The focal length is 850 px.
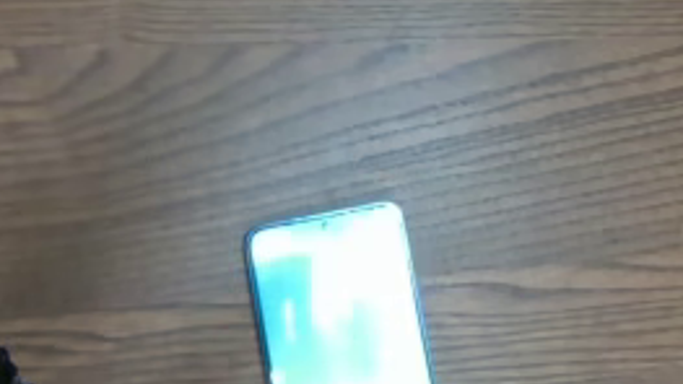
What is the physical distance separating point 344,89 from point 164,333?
0.467ft

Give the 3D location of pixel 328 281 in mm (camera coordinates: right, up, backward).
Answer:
(-5, -41, -408)

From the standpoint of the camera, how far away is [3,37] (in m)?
0.407

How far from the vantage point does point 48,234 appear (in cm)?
40.3

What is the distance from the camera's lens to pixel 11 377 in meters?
0.102

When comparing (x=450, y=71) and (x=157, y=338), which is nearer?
(x=157, y=338)

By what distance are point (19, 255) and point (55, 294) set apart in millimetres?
24

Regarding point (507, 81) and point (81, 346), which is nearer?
point (81, 346)

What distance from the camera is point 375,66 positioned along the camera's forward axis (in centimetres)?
42.9

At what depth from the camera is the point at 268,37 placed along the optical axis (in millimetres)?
424

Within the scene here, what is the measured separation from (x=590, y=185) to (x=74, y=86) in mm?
263

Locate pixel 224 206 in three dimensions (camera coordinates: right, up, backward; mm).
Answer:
(-54, -6, -414)

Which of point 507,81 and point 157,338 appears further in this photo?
point 507,81

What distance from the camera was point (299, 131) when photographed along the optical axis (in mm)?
421

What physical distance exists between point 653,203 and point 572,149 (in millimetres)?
54

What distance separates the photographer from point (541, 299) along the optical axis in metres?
0.431

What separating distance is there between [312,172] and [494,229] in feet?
0.318

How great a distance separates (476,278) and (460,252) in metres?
0.015

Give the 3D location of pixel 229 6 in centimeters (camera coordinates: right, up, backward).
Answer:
(-5.5, 9.3, -42.2)

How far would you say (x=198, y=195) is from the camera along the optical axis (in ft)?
1.355

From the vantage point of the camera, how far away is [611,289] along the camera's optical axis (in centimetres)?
43.7
